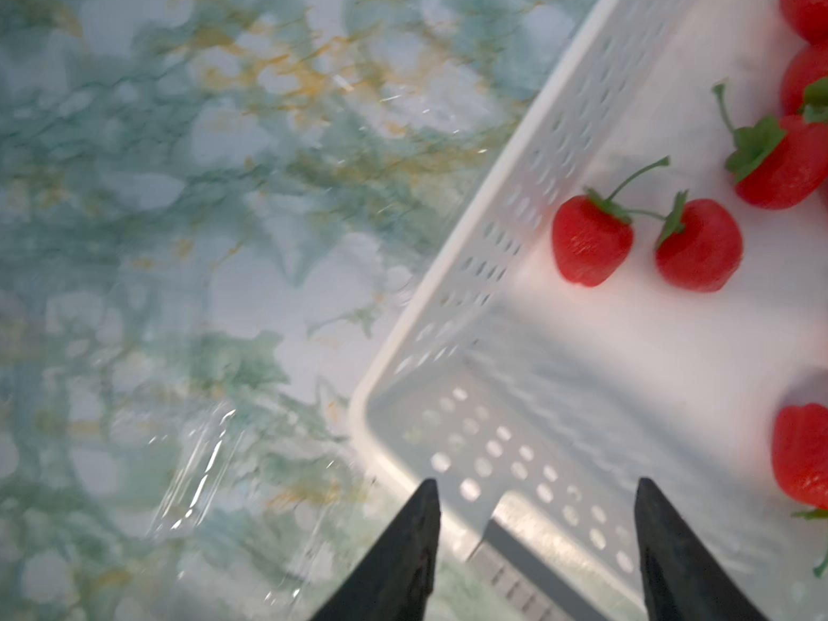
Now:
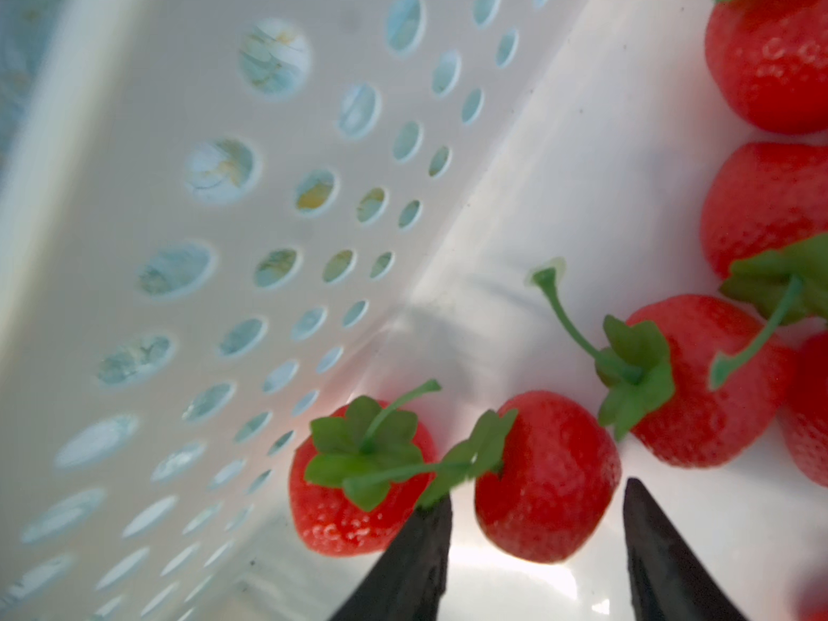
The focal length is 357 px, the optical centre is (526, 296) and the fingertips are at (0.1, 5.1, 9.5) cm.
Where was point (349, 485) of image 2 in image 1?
[609, 207]
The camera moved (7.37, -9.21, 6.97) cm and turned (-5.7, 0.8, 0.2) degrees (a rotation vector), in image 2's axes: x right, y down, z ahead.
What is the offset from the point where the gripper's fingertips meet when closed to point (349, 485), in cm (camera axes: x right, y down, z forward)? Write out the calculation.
In image 1: (609, 207)
Lens distortion: small
With the camera's turn undone = (609, 207) rotated by (5.7, -0.8, -0.2) degrees = (606, 168)
Parallax in y = 168 − 485 = -317 px
Pixels from centre = 168 − 296 = -128 px
Depth = (focal length × move down − pixels from centre × move ahead) / parallax = (357 × (-9.21) − (-128) × 6.97) / (-317) = (-3287.97 − (-892.16)) / (-317) = -2395.81 / (-317) = 7.6 cm
Right of the camera ≈ -3.8 cm
Down from the camera ≈ 3.8 cm
Offset = (right, down, depth) − fingertips = (-3.8, 3.8, 7.6) − (0.1, 5.1, 9.5) = (-3.9, -1.3, -1.9) cm
Between the fingers? no
